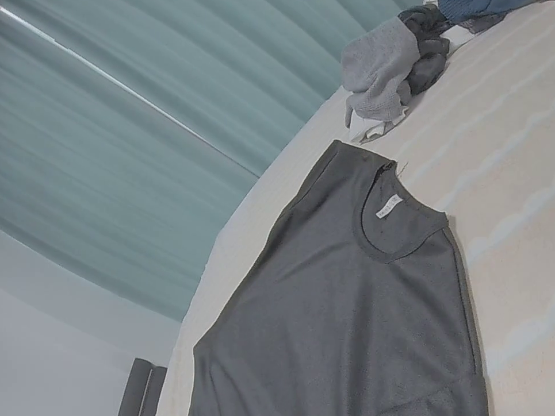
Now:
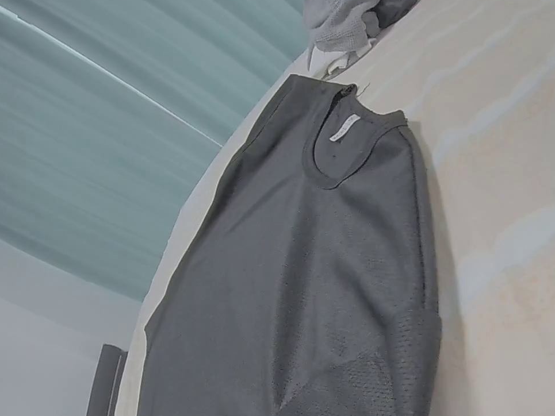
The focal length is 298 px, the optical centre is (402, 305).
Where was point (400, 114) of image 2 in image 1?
[443, 216]
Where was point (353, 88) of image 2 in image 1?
[393, 164]
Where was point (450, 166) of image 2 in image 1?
[477, 271]
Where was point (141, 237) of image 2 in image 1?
[174, 258]
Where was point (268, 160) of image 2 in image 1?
[316, 217]
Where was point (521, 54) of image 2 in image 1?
[532, 171]
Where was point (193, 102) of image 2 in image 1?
[227, 133]
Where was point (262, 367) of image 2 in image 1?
[335, 405]
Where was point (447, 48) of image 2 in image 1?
[473, 144]
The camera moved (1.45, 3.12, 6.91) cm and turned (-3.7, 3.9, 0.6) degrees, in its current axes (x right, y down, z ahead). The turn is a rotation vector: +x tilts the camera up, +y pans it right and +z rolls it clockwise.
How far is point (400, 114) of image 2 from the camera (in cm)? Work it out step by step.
Same point in image 1: (443, 216)
Lens distortion: too large to triangulate
Depth ≈ 17.3 cm
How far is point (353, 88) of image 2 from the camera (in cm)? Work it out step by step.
Same point in image 1: (393, 164)
Lens distortion: too large to triangulate
Depth ≈ 27.0 cm
